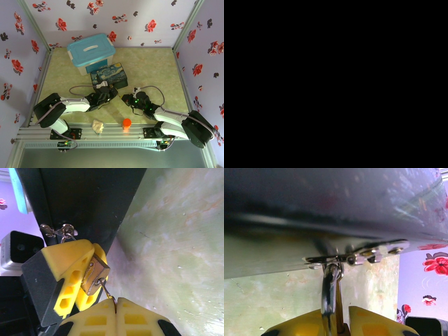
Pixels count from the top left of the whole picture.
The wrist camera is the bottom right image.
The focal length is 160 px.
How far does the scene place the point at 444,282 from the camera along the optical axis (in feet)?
1.79

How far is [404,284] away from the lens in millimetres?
614

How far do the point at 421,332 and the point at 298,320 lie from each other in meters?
0.15

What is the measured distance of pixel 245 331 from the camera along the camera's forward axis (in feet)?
0.43

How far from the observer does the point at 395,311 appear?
52.2 cm

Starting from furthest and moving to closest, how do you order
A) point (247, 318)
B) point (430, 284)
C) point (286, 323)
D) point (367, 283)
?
point (430, 284) → point (367, 283) → point (247, 318) → point (286, 323)

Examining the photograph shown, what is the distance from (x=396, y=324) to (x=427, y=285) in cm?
60.1

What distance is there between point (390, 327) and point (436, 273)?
0.61 meters

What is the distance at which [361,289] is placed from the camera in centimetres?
31.8

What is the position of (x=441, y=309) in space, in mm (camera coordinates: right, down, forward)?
(368, 199, 530)

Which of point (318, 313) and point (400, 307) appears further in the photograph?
point (400, 307)

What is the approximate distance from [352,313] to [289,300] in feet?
0.37

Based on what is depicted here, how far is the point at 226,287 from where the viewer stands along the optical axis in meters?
0.12

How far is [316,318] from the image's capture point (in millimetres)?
73

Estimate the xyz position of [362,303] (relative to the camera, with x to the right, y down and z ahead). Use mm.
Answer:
(54, 106, 318)

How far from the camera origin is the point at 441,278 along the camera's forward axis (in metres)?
0.55

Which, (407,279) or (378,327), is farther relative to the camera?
(407,279)

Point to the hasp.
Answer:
(347,258)
